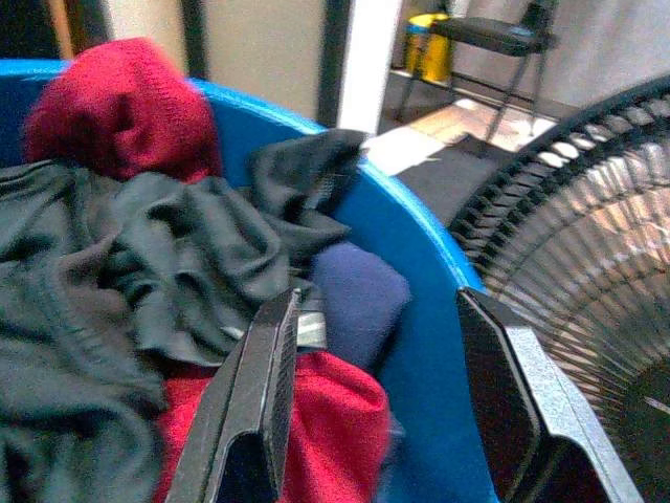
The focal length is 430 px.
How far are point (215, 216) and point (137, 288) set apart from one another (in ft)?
0.18

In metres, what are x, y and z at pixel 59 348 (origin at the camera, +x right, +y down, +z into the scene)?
(-0.104, 0.038, 0.160)

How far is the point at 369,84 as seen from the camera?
1076 millimetres

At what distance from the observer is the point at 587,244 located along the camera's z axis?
238mm

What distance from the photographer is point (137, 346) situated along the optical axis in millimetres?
174

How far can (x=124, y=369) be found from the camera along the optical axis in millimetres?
163

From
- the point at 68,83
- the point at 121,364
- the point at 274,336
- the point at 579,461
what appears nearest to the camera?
the point at 579,461

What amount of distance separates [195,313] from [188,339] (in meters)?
0.01

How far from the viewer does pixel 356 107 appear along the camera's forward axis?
42.58 inches

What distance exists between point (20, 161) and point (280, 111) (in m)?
0.16

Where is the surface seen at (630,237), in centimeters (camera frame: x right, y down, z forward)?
(15.7, -0.5, 22.5)

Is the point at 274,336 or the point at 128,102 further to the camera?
the point at 128,102

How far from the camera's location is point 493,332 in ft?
0.28

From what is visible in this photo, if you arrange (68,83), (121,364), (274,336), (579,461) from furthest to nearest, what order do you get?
(68,83) > (121,364) > (274,336) > (579,461)

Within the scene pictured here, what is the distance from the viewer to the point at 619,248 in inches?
9.02

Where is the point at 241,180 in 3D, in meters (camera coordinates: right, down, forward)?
(-0.063, -0.044, 0.288)

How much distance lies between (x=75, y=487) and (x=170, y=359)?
52 mm

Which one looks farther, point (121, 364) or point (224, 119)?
point (224, 119)

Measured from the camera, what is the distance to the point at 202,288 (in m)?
0.20

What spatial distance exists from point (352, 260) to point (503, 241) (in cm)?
9.3

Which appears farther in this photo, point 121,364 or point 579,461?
point 121,364

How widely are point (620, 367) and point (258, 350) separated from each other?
0.773 feet

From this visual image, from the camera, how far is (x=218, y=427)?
68mm
